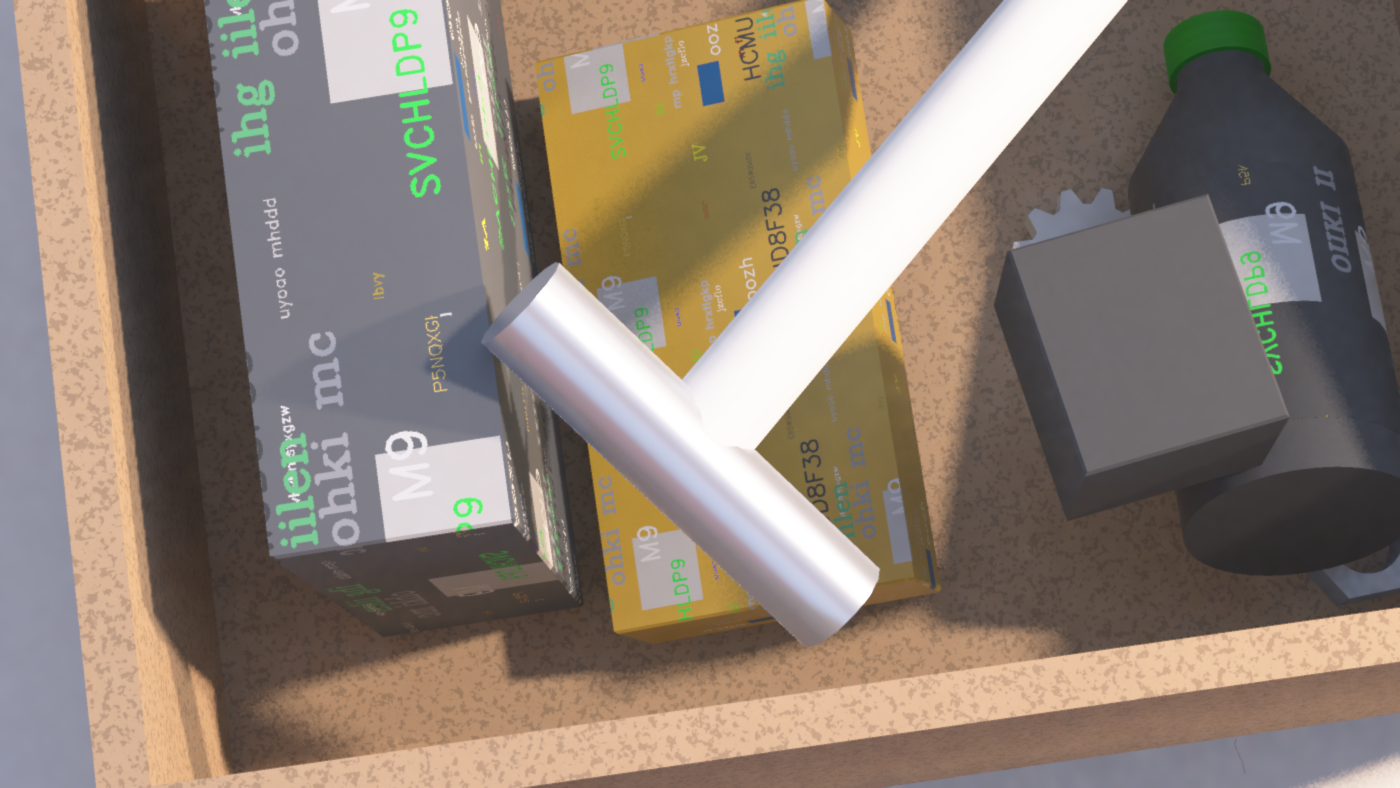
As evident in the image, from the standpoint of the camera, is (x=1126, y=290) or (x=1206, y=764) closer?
(x=1126, y=290)

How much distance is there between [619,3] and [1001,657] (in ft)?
0.748

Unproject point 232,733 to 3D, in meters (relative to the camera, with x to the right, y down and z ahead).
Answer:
(-0.135, 0.098, 0.910)

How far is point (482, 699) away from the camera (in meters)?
0.913

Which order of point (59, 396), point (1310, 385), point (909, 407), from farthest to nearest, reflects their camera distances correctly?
point (909, 407) > point (1310, 385) > point (59, 396)

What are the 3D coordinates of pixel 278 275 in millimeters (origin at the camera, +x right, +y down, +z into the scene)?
(-103, -29, 772)

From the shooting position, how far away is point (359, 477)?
2.495 feet

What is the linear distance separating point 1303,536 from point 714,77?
0.210 metres

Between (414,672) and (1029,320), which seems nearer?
(1029,320)

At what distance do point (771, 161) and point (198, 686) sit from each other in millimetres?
216

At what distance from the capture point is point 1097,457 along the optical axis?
789 mm

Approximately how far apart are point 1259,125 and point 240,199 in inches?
11.48

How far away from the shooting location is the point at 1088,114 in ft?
3.123

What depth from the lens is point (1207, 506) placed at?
2.775 ft

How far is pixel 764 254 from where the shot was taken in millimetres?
888

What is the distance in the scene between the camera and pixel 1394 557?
36.01 inches

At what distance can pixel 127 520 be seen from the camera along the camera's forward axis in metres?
0.763
